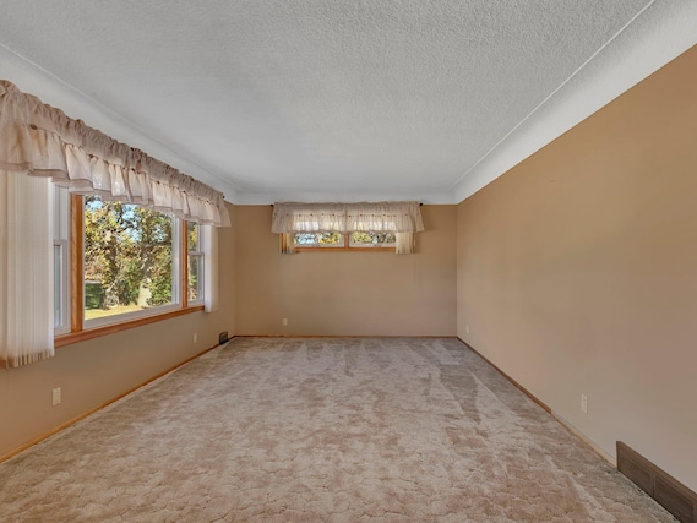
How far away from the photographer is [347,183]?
5.12m

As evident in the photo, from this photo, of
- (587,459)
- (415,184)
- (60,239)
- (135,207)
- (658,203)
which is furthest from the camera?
(415,184)

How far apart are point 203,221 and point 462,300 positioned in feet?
12.7

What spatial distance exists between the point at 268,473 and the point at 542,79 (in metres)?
2.96

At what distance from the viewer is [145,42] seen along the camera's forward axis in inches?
74.6

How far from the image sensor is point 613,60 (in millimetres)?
1929

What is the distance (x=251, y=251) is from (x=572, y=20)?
5.02m

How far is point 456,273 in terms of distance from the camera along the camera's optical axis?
561cm

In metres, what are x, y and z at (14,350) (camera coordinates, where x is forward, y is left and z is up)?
(2.13, 2.00, -0.54)

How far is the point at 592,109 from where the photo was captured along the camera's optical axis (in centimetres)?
223

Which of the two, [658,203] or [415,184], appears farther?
[415,184]

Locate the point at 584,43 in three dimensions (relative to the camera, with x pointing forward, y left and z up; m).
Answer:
(1.80, -1.26, 1.16)

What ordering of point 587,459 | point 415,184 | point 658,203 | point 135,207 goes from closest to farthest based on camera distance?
point 658,203 < point 587,459 < point 135,207 < point 415,184

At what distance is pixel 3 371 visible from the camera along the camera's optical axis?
2169 millimetres

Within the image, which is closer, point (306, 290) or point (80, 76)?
point (80, 76)

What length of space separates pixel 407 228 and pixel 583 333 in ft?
11.0

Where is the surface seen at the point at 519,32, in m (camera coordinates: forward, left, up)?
(1.74, -0.88, 1.17)

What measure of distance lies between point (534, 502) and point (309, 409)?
5.69ft

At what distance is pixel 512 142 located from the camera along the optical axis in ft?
10.9

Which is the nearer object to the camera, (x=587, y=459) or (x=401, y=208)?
(x=587, y=459)

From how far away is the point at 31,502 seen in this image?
5.92 feet

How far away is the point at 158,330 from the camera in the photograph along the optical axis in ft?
12.3

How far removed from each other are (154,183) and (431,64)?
9.08 ft
